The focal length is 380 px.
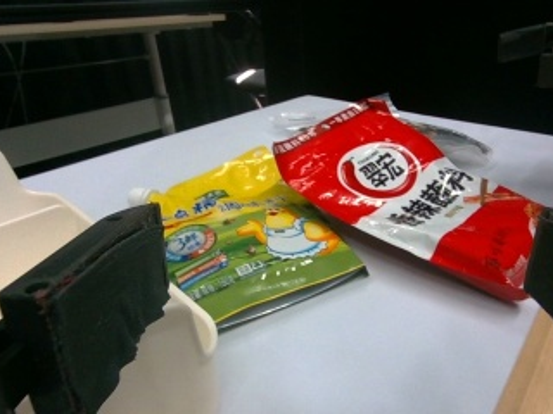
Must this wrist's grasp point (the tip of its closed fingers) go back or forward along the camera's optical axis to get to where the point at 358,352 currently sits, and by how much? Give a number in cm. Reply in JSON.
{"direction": "forward", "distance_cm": 9.0}

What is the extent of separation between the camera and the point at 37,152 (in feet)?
5.407

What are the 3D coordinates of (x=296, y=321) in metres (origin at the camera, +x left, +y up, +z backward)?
(-0.012, -0.069, -0.225)

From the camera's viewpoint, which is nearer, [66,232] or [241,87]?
[66,232]

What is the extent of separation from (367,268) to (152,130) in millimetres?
1816

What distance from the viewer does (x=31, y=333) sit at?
5.6 centimetres

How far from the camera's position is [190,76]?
7.723 ft

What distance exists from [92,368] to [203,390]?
10.0cm

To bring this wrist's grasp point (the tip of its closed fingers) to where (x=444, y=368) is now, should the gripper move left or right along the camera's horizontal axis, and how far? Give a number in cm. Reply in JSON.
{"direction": "right", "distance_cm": 6.8}

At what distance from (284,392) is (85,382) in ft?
0.470

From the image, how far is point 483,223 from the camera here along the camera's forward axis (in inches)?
10.31

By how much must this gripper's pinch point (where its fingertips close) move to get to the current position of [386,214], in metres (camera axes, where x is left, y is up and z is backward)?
(-0.064, 0.001, -0.171)

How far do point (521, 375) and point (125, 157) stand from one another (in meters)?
0.468

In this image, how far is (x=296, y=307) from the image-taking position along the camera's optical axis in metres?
0.234

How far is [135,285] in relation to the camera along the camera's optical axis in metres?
0.076

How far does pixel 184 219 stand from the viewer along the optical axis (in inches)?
12.10

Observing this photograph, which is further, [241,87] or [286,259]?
[241,87]

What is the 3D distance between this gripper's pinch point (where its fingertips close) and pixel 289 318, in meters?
0.133

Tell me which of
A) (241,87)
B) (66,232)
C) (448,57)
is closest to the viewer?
(66,232)

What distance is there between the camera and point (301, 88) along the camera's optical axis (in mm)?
1454

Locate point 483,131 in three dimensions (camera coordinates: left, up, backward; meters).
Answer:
(-0.292, 0.107, -0.504)

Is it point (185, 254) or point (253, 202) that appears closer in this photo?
point (185, 254)

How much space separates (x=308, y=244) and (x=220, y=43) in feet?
7.871

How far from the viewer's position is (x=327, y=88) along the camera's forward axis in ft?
4.437

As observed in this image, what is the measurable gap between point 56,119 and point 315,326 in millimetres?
1741

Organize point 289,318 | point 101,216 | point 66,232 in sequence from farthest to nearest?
point 101,216
point 66,232
point 289,318

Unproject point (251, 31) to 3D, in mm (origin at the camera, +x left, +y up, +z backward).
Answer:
(102, 742, -1590)
